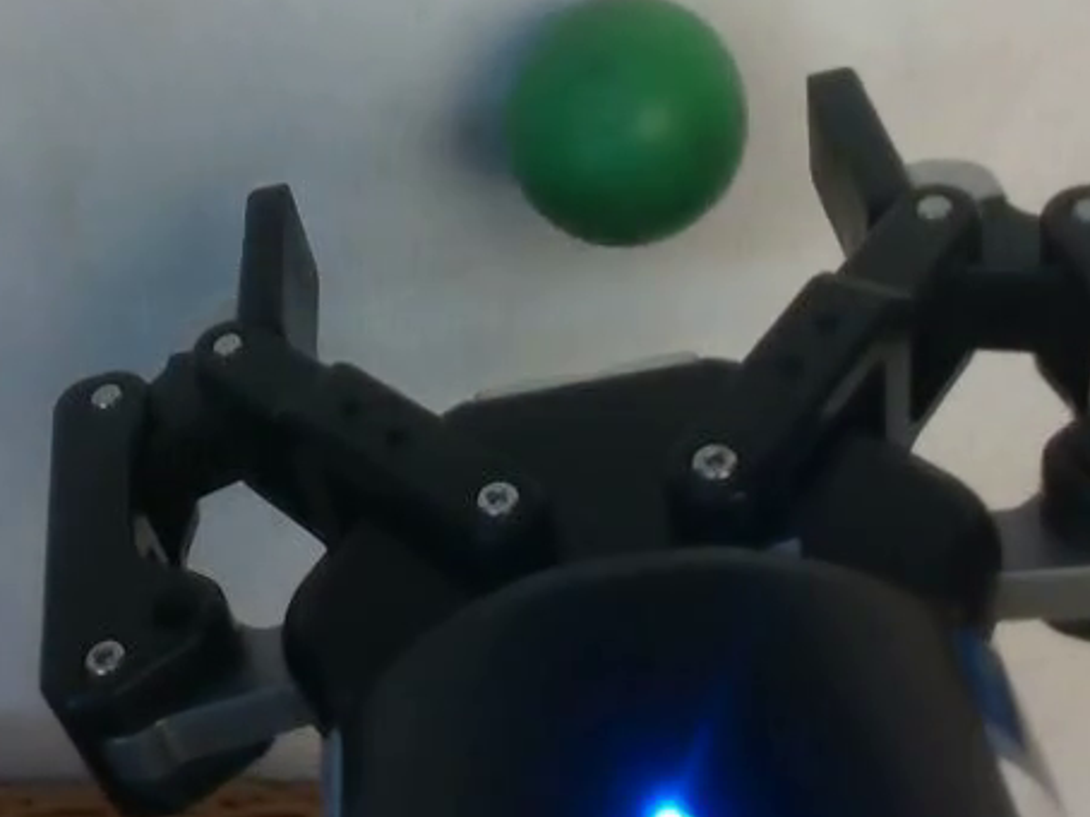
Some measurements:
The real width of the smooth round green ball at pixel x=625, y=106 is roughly 39 millimeters.
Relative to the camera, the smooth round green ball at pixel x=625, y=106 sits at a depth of 235 millimeters.
